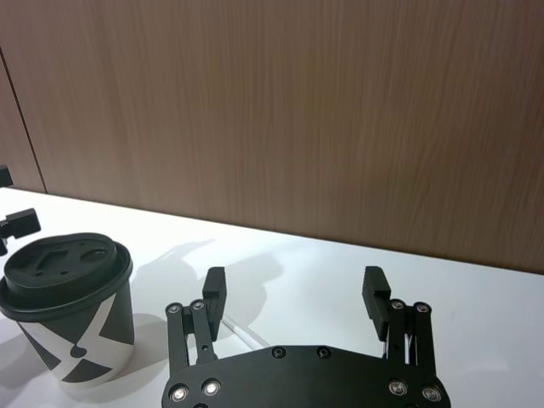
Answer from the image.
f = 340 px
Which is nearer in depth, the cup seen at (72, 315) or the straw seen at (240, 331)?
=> the cup
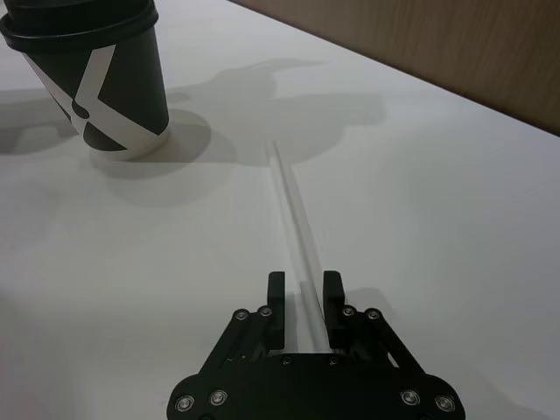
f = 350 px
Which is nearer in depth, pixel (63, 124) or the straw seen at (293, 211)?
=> the straw seen at (293, 211)
